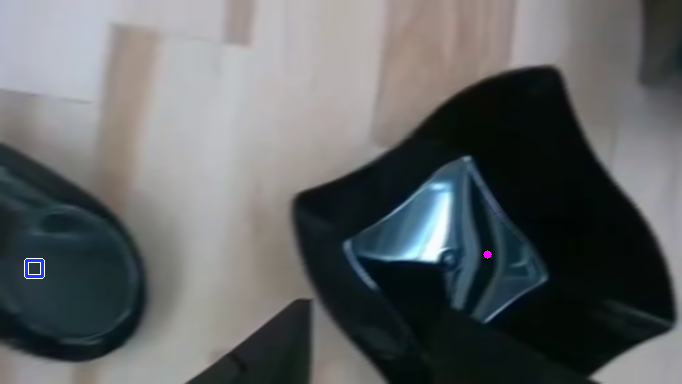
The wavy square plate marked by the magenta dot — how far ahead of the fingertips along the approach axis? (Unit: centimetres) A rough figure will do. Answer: 2 centimeters
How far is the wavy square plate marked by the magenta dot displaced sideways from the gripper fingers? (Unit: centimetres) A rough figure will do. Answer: Right by 3 centimeters
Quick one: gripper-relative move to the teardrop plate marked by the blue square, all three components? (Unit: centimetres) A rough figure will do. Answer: Left by 10 centimeters, up by 1 centimeter, forward by 2 centimeters
